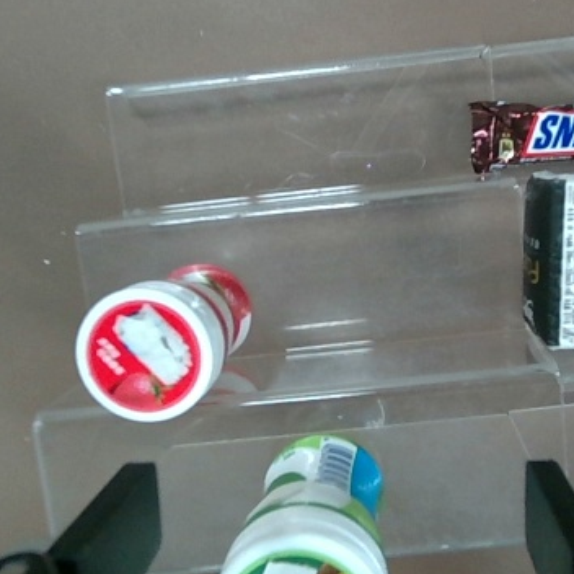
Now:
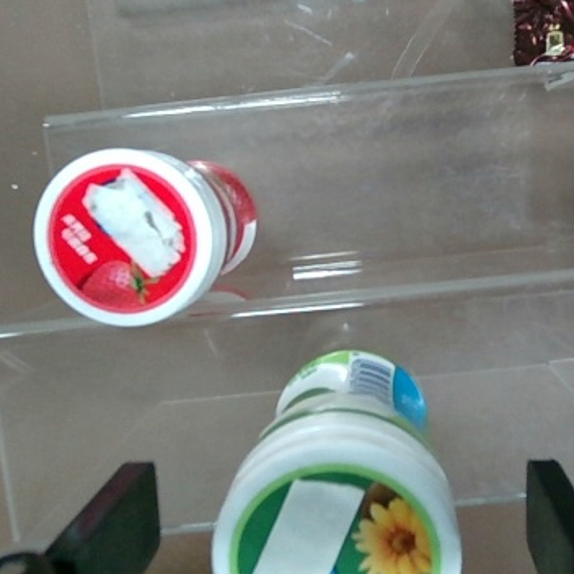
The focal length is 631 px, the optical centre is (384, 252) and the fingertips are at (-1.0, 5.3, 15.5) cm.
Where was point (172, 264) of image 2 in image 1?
[182, 376]
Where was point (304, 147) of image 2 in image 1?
[290, 249]
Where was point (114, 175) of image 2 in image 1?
[137, 308]
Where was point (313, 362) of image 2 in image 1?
[293, 445]
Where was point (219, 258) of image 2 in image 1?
[218, 366]
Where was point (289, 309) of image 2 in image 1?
[276, 399]
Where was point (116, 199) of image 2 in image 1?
[139, 327]
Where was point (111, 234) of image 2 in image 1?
[135, 353]
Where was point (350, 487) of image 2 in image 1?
[307, 566]
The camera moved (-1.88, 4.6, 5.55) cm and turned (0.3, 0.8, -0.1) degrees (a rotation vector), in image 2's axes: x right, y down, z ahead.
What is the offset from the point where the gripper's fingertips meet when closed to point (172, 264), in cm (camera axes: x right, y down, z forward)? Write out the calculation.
In image 1: (182, 376)
Lens distortion: small
Corrected for the turn = (182, 376) rotated by (-0.3, -0.8, 0.1) degrees = (172, 380)
Disparity in y = 380 - 264 = 116 px
Pixels from centre = 380 - 252 = 128 px
Depth = (focal length * move down - pixels from centre * move ahead) / disparity = (631 * 4.6 - 128 * 5.55) / 116 = (2902.6 - 710.4) / 116 = 2192.2 / 116 = 18.9 cm
Right of the camera = (x - centre x) * depth / focal length = (172 - 384) * 18.9 / 631 = -6.3 cm
Down from the camera = (y - centre y) * depth / focal length = (264 - 252) * 18.9 / 631 = 0.4 cm
Offset = (right, down, depth) - fingertips = (-6.3, 0.4, 18.9) - (-1.0, 5.3, 15.5) = (-5.3, -4.9, 3.4) cm
Between the fingers? no
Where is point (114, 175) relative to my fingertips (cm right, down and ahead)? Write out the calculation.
In image 1: (137, 308)
Lens distortion: small
Corrected for the turn = (137, 308) rotated by (-0.3, -0.8, 0.1) degrees = (127, 311)
Disparity in y = 311 - 175 = 136 px
Pixels from centre = 311 - 252 = 59 px
Depth = (focal length * move down - pixels from centre * move ahead) / disparity = (631 * 4.6 - 59 * 5.55) / 136 = (2902.6 - 327.45) / 136 = 2575.15 / 136 = 18.9 cm
Right of the camera = (x - centre x) * depth / focal length = (114 - 384) * 18.9 / 631 = -8.1 cm
Down from the camera = (y - centre y) * depth / focal length = (175 - 252) * 18.9 / 631 = -2.3 cm
Offset = (right, down, depth) - fingertips = (-8.1, -2.3, 18.9) - (-1.0, 5.3, 15.5) = (-7.1, -7.6, 3.4) cm
Between the fingers? no
